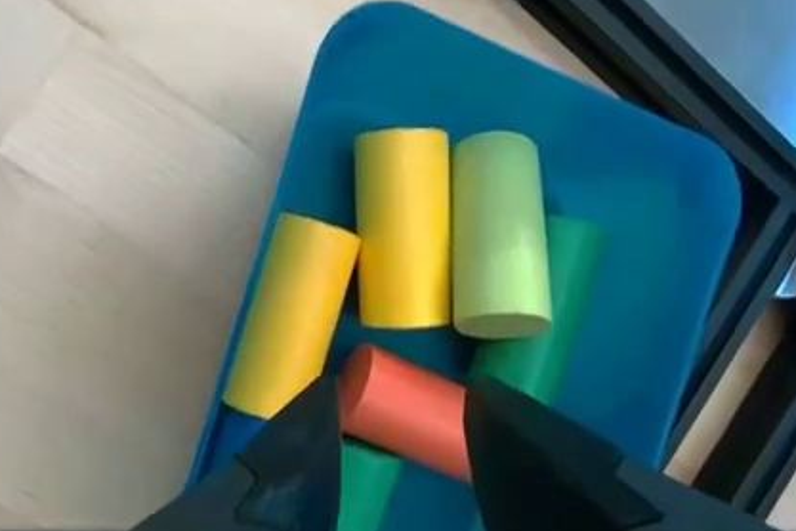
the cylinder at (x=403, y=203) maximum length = 2.4 inches
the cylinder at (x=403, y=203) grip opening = 1.1 inches
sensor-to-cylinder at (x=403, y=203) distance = 7.5 inches
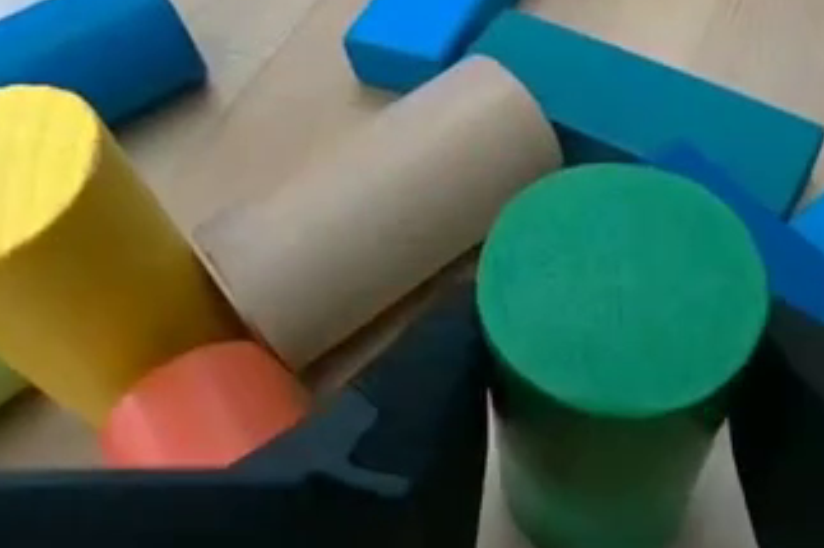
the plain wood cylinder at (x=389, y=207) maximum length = 2.4 inches
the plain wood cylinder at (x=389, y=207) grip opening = 1.1 inches
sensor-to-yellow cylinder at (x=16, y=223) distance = 3.8 inches
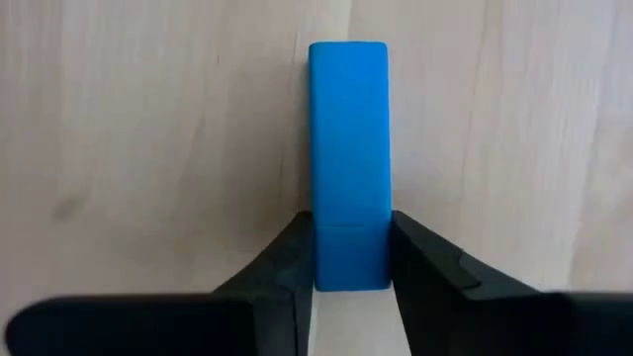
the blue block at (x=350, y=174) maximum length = 2.8 inches
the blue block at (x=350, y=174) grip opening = 0.9 inches
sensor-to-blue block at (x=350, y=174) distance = 3.6 inches
